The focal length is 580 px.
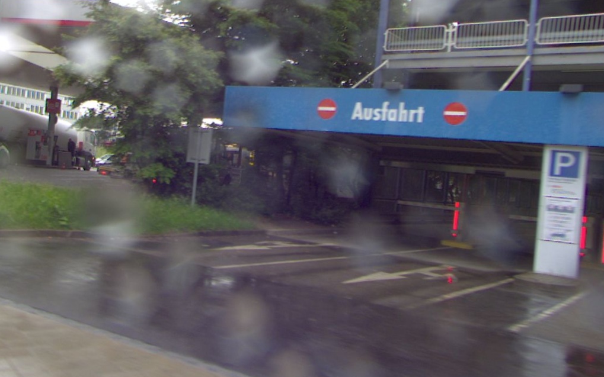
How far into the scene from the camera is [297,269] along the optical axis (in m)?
10.0

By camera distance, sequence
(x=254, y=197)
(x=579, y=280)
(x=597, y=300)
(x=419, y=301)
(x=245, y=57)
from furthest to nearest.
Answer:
(x=254, y=197)
(x=245, y=57)
(x=579, y=280)
(x=597, y=300)
(x=419, y=301)

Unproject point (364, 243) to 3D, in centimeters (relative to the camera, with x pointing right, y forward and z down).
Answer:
(161, 1625, 141)

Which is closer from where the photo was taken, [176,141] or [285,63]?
[176,141]

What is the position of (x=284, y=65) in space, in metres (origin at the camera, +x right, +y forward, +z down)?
(-0.51, 16.67, -3.35)

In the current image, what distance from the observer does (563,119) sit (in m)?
12.6

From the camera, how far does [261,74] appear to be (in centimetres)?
1704

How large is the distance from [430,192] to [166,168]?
1503 cm

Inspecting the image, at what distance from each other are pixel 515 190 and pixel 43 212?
110ft

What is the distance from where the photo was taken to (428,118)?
44.0ft

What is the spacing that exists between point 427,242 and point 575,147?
684 centimetres

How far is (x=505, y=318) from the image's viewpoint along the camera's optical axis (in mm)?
8182

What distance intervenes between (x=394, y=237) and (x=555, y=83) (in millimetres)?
7840

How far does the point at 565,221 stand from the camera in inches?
498

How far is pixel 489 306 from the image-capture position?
9.05 metres

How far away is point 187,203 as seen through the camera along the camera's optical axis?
13.6 meters

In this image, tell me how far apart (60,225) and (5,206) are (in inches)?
41.5

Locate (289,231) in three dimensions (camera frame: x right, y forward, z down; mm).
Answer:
(-364, 15673, 1086)

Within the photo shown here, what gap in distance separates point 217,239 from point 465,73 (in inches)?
544

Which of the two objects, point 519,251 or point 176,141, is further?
point 519,251

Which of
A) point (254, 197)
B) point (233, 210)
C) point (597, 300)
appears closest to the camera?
point (597, 300)

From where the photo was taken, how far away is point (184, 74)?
13800 millimetres

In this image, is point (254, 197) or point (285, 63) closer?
point (285, 63)
